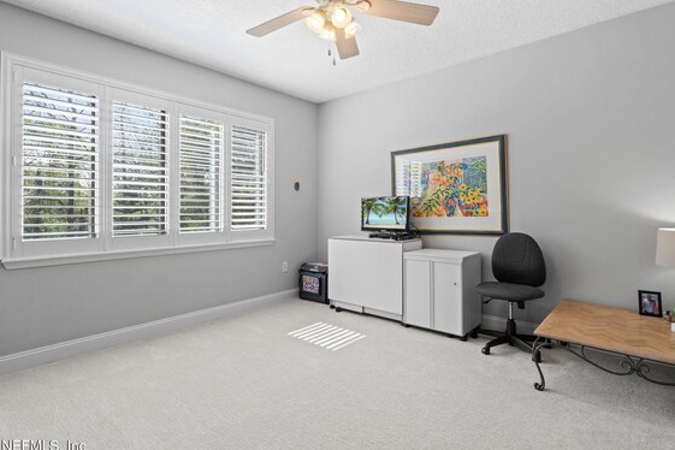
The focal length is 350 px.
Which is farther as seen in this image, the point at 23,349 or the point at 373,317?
the point at 373,317

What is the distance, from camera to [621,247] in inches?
110

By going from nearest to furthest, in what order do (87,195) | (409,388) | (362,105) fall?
(409,388) → (87,195) → (362,105)

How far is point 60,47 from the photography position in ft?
8.98

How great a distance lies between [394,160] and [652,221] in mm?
2379

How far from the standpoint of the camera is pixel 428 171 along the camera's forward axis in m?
3.85

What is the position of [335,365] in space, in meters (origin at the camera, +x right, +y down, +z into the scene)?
(-0.02, 1.05, 2.68)

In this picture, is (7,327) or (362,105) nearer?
(7,327)

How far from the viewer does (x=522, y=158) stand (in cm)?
323

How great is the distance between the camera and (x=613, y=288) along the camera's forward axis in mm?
2836

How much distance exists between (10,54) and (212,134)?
163 centimetres

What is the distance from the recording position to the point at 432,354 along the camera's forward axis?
2879mm

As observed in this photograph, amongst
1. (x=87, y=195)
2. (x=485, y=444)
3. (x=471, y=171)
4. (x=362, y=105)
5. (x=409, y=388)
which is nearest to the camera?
(x=485, y=444)

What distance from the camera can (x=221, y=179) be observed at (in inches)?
151

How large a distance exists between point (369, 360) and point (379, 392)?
19.2 inches

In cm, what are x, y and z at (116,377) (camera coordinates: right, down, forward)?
(-154, 106, 250)

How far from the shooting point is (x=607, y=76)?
9.15ft

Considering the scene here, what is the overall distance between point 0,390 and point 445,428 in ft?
9.09

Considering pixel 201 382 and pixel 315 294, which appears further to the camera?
pixel 315 294

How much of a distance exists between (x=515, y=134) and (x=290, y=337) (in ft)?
9.19

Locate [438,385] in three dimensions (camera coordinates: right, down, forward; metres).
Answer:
(0.66, 1.06, 2.37)

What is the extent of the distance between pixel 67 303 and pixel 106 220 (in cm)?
71

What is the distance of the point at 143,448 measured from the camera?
5.83 ft
